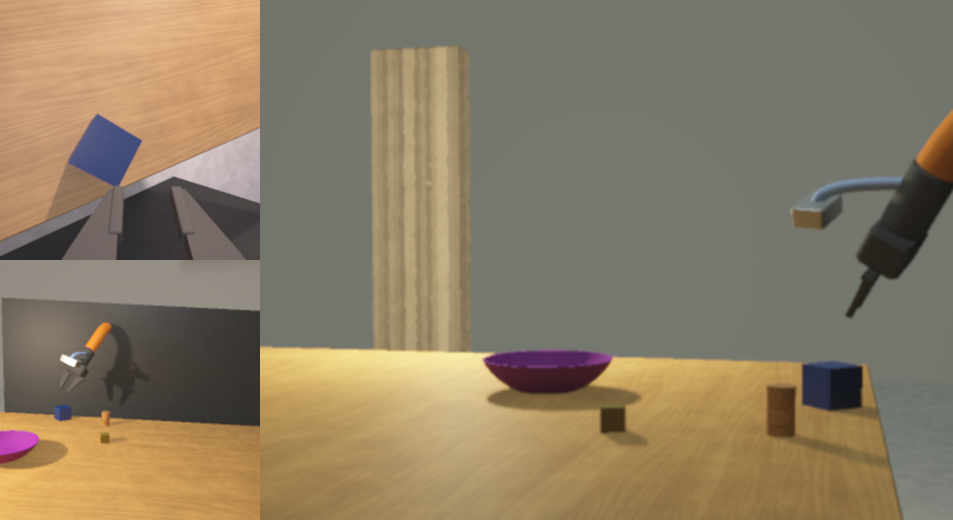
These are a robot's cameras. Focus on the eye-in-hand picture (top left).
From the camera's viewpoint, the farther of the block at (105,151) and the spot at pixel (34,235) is the spot at pixel (34,235).
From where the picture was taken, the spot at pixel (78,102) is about 21 centimeters away.
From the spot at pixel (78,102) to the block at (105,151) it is 7 centimeters.
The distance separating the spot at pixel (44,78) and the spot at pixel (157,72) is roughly 13 centimeters.
